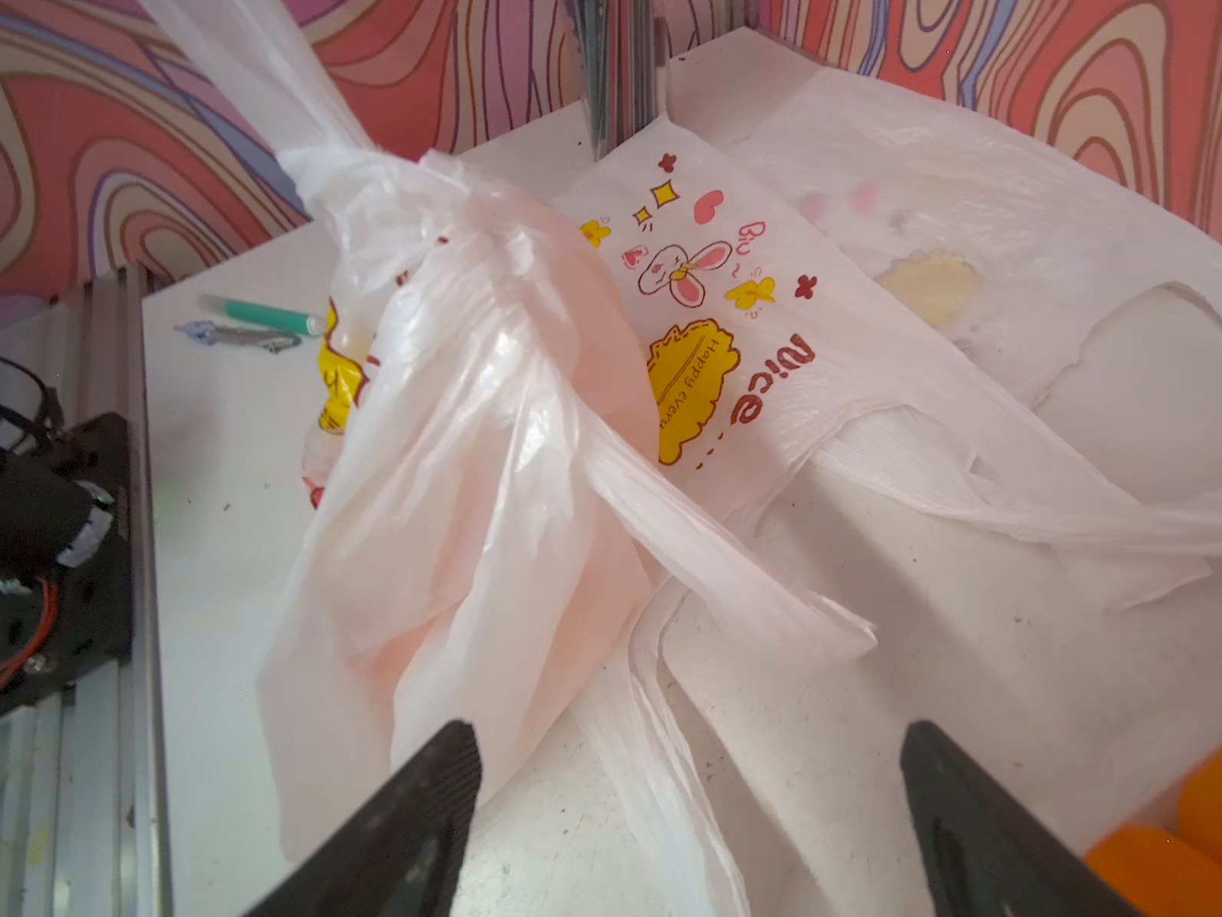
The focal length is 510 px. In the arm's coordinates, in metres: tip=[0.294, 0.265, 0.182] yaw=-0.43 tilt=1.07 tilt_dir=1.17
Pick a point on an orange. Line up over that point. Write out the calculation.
Orange: at (1155, 870)
Where the gripper would land: (706, 802)
Gap right in the image ≈ 0.138 m
Gap up in the image ≈ -0.019 m
Image right, in the arm's axes = (cos(yaw), sin(yaw)) = (cos(-0.43), sin(-0.43)) = (0.909, -0.417)
Image up, in the arm's axes = (-sin(yaw), cos(yaw)) = (0.417, 0.909)
Move = gap right × image right + gap up × image up = 0.138 × (0.909, -0.417) + (-0.019) × (0.417, 0.909) = (0.118, -0.075) m
Target = tip + move = (0.294, 0.265) + (0.118, -0.075) = (0.412, 0.190) m
Distance to move = √(0.118² + (-0.075)²) = 0.140 m
Already lined up (within 0.02 m)? 0.140 ≥ 0.02, so no
